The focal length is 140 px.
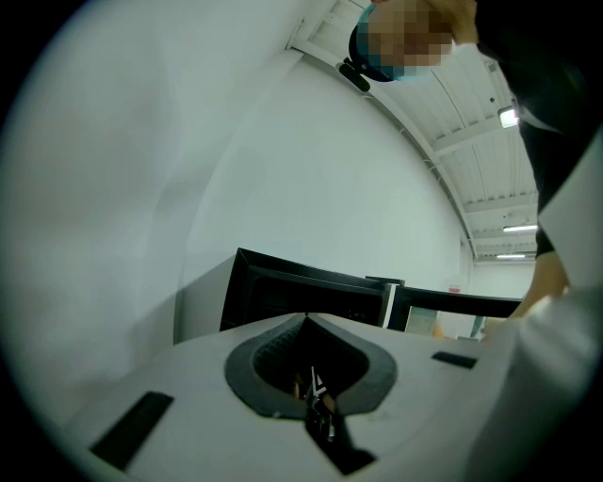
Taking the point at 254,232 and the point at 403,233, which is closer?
the point at 254,232

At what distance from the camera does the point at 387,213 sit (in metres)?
0.948

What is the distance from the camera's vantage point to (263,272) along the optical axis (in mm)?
220

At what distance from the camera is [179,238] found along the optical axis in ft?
1.323

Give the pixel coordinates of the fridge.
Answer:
(301, 293)

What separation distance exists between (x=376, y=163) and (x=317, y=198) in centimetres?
67.6

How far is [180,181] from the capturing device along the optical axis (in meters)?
0.399

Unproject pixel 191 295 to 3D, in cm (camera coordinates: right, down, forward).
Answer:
(-39.9, 19.8, 41.8)

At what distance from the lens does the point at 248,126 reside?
0.529m

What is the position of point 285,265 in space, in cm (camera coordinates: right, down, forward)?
(-3.0, 4.4, 24.2)

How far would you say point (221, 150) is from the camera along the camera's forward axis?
47.3cm

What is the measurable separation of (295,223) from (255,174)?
271mm

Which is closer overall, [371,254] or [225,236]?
[225,236]

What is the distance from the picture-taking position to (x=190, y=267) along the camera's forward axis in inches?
16.83

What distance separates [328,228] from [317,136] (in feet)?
1.779

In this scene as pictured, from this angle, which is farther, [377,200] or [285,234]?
[377,200]

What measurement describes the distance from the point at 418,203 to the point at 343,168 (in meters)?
1.084

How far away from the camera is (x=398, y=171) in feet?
3.574
